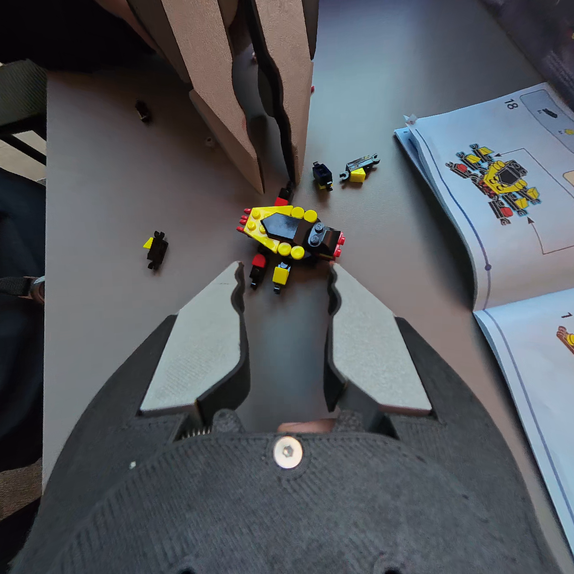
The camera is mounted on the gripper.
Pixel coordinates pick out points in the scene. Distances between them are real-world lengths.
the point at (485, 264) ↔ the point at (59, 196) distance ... 30.7 centimetres
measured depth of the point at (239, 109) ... 13.1 centimetres
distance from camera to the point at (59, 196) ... 19.9 centimetres
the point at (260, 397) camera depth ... 14.6 centimetres
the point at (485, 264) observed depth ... 12.6 centimetres
